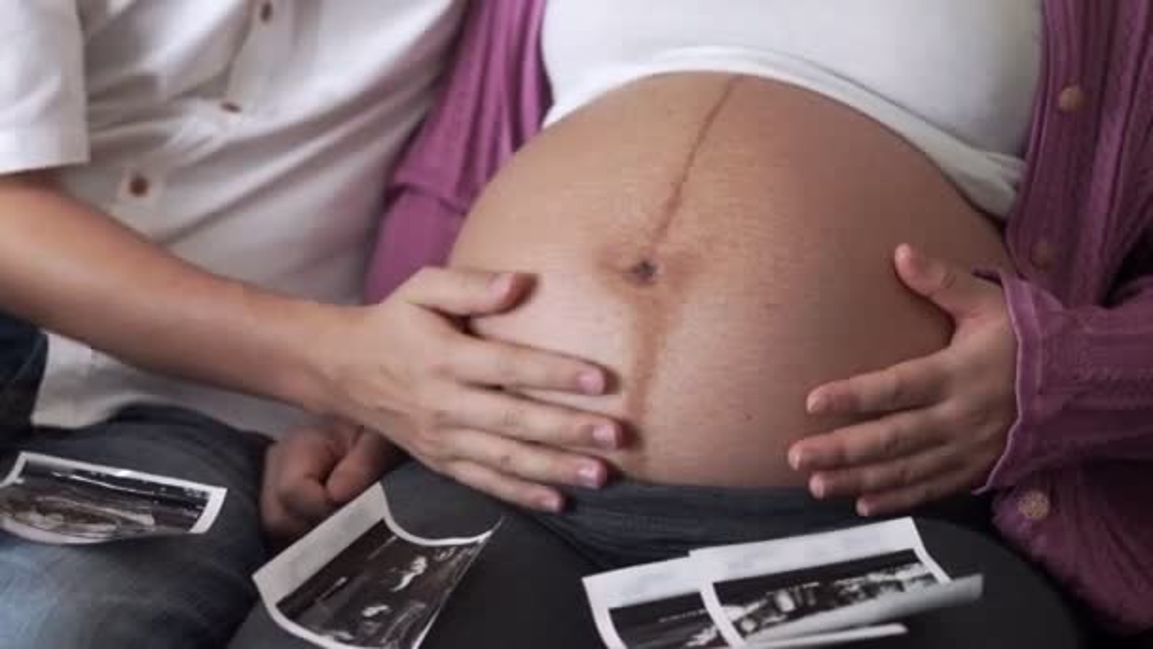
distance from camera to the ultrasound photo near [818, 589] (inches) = 36.2
